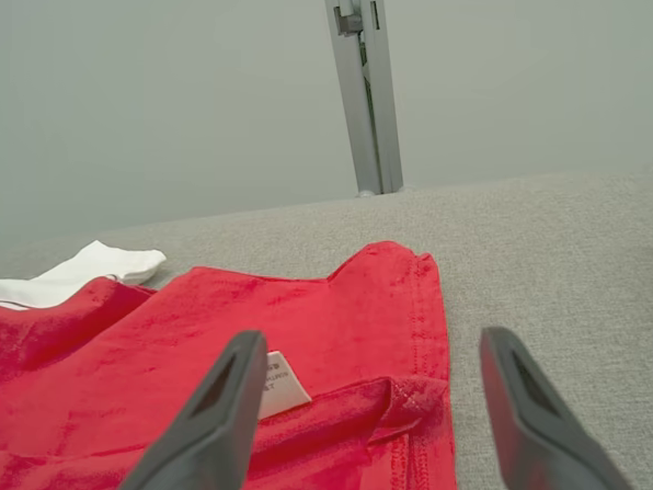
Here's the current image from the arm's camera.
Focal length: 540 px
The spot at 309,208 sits 51.6 cm from the camera.
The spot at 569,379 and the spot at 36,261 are 46.8 cm apart.
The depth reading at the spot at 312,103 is 84.1 cm.
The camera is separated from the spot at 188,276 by 35.5 cm.
